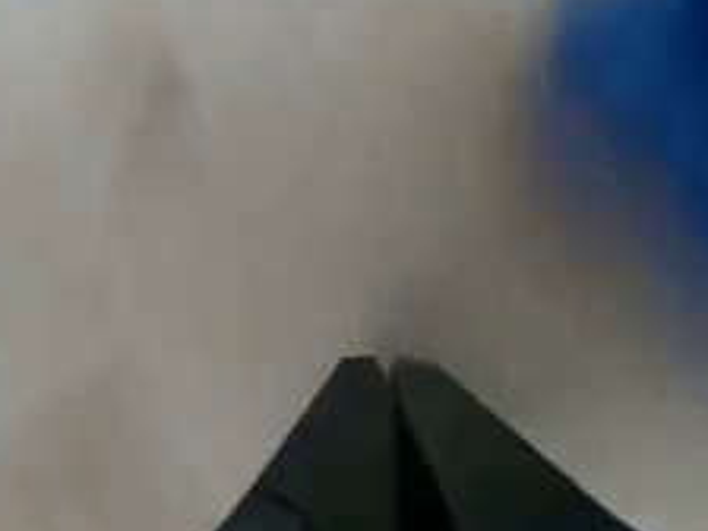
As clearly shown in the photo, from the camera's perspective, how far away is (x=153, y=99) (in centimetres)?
11.0

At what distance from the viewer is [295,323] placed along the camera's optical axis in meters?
0.113

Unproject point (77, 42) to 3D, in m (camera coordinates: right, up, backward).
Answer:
(-0.030, 0.024, -0.109)

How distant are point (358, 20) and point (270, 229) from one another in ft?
0.079

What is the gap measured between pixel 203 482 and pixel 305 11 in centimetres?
5.3

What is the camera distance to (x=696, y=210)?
0.109 m

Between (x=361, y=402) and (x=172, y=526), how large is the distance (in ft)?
0.122

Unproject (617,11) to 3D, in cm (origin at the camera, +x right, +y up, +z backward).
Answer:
(2.7, 2.6, -10.6)

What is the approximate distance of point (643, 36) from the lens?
0.106m

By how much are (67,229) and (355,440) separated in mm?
46

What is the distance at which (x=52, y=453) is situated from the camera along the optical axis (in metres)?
0.117

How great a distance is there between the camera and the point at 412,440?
0.283 feet

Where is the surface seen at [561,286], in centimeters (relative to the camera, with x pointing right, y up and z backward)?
(2.2, -0.2, -11.1)

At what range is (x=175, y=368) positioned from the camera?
0.115m

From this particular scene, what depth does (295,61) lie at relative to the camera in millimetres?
108

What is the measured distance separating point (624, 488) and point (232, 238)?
50 millimetres

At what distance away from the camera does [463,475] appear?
0.258ft
